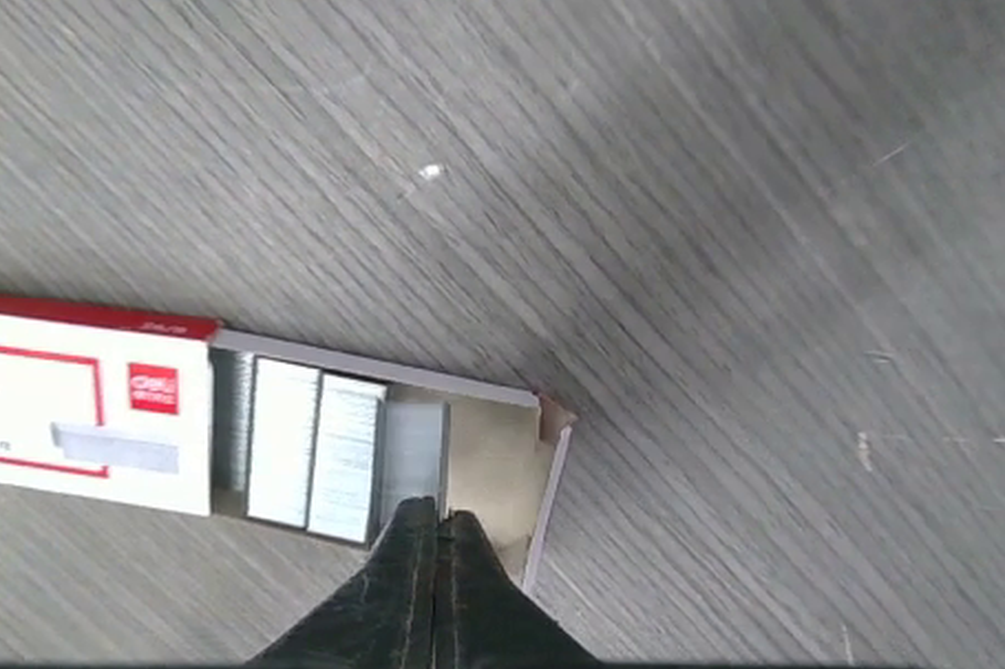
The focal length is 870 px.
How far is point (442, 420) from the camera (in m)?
0.17
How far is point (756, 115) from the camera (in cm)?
14.0
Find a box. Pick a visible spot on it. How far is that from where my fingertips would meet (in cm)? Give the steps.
Where the fingertips would meet: pixel (435, 525), depth ≈ 14.9 cm
Box: pixel (142, 409), depth ≈ 16.7 cm
Ahead = object depth - fingertip depth = 16.7 - 14.9 = 1.8 cm
Right of the fingertips ≈ -5.7 cm
Down from the fingertips ≈ -2.0 cm
Straight-line distance = √(ahead² + right² + down²) = √(1.8² + (-5.7)² + (-2.0)²) = 6.3 cm
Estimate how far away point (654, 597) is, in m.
0.18
